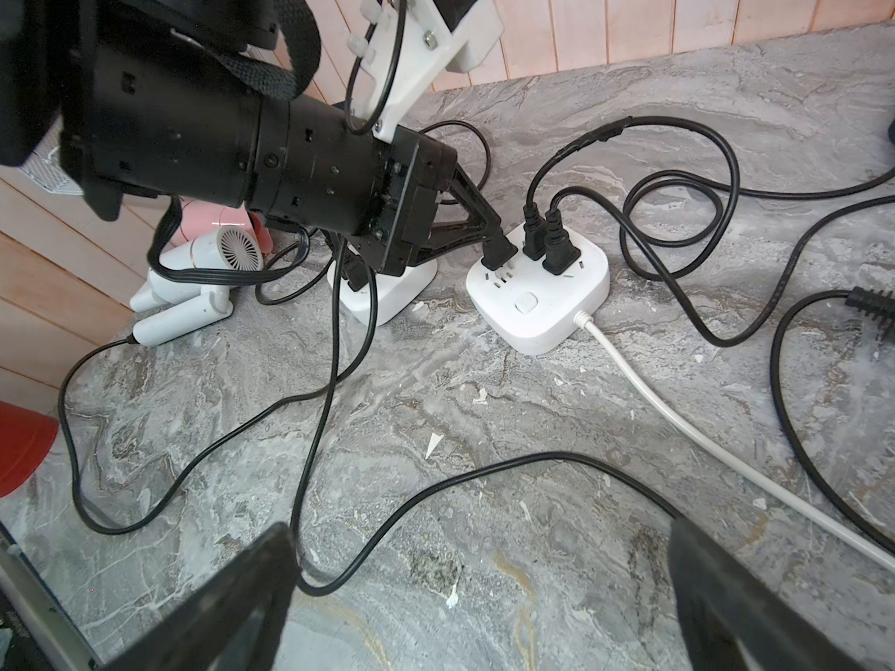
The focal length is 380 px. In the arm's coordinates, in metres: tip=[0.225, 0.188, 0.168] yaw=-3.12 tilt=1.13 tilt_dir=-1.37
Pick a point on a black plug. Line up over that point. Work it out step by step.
Black plug: at (533, 220)
Going straight down, the gripper lands at: (579, 590)
Gap right in the picture ≈ 0.005 m (as if seen from straight overhead; perspective puts the point's pixel left of the landing spot)
Gap up in the picture ≈ 0.223 m
Picture right, in the arm's axes = (cos(yaw), sin(yaw)) = (cos(-3.12), sin(-3.12)) = (-1.000, -0.022)
Picture up, in the arm's axes = (-sin(yaw), cos(yaw)) = (0.022, -1.000)
Move = gap right · picture right + gap up · picture up = 0.005 · (-1.000, -0.022) + 0.223 · (0.022, -1.000) = (0.000, -0.223) m
Goal = tip + move = (0.225, 0.188) + (0.000, -0.223) = (0.225, -0.035) m
Length of the move = √(0.000² + (-0.223)²) = 0.223 m
Lined up already (within 0.02 m)? 0.223 ≥ 0.02, so no
